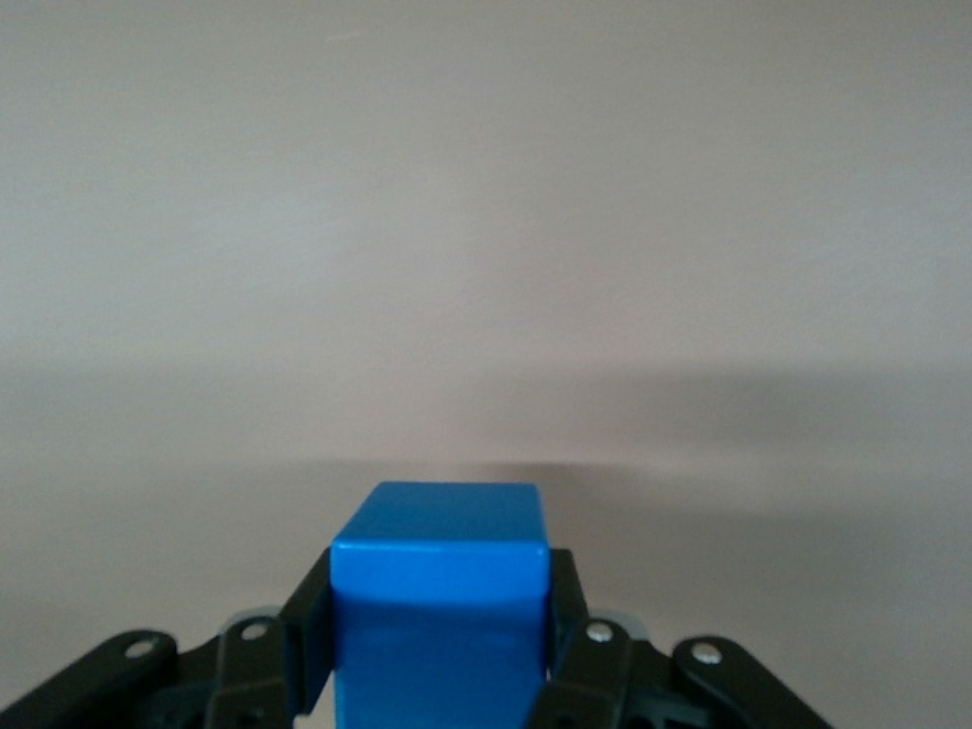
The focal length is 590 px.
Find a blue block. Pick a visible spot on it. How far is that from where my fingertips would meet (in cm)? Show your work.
Where the fingertips would meet: pixel (451, 580), depth ≈ 16.4 cm
Blue block: pixel (441, 565), depth ≈ 12.9 cm
Ahead = object depth - fingertip depth = 12.9 - 16.4 = -3.5 cm
Right of the fingertips ≈ 0.0 cm
Down from the fingertips ≈ -1.6 cm
Straight-line distance = √(ahead² + right² + down²) = √((-3.5)² + 0.0² + (-1.6)²) = 3.8 cm
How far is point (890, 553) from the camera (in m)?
0.241
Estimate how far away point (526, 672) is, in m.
0.130
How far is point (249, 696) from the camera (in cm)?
9.1
